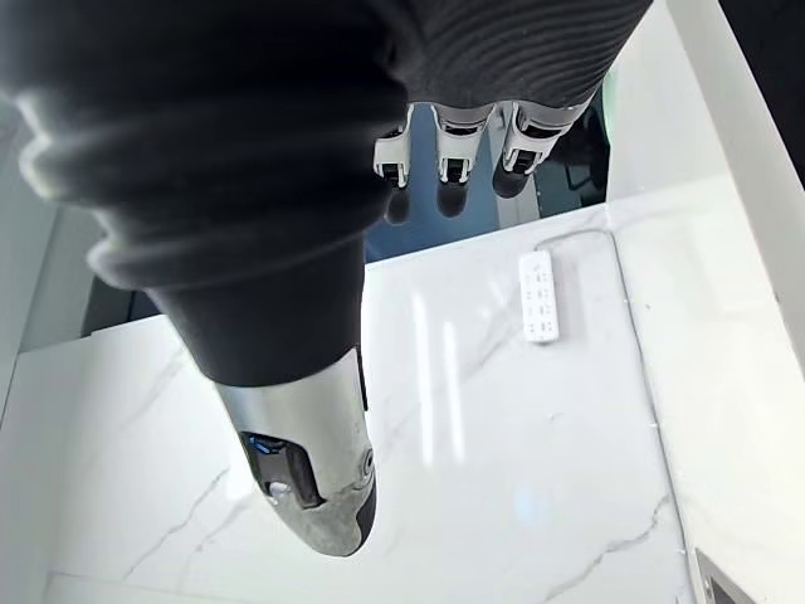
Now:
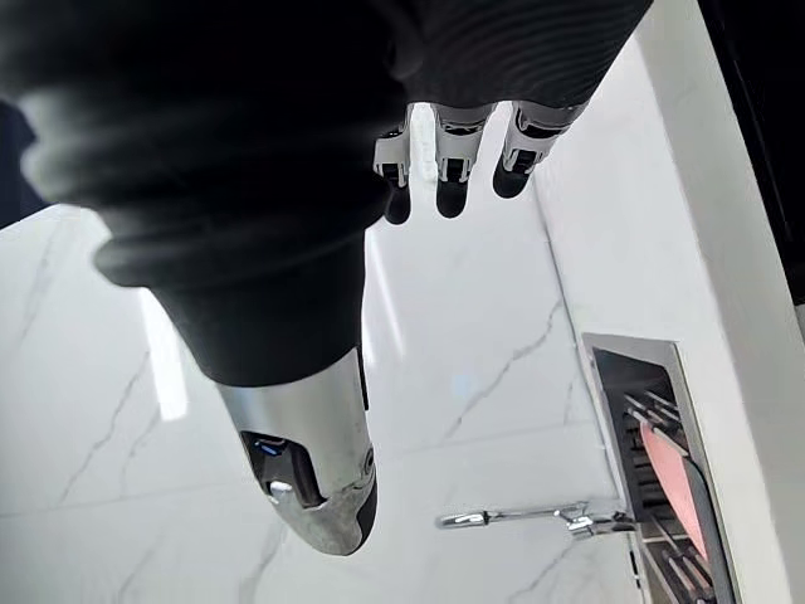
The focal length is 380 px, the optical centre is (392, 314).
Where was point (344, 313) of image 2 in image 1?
on the gripper
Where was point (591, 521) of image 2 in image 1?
out of view
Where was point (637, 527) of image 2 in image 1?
out of view
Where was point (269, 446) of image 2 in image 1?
on the gripper
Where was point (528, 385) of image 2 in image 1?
[644, 593]
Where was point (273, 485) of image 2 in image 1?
on the gripper
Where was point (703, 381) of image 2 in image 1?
out of view
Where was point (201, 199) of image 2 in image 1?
on the gripper
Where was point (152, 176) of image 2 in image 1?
on the gripper
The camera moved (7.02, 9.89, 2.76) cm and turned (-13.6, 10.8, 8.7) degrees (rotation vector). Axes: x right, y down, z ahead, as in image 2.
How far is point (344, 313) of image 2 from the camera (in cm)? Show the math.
In image 1: it moves with the camera, so can't triangulate
Depth ≈ 6.5 cm
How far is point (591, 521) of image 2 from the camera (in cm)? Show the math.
In image 1: out of view, so can't triangulate
Depth ≈ 62.0 cm
